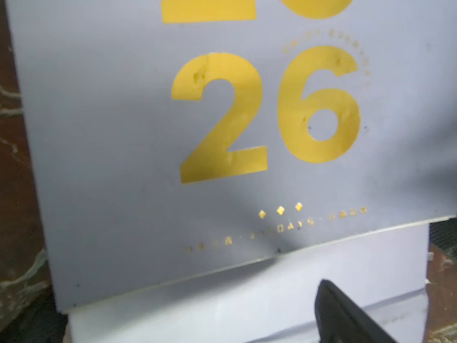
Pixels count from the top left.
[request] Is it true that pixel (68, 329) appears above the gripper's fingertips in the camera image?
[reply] no
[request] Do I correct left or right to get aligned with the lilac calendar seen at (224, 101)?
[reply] right
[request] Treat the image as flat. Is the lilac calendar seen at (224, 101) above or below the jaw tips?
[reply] above
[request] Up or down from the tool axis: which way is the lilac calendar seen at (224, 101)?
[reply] up
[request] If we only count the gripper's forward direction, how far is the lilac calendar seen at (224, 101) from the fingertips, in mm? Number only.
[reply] 19
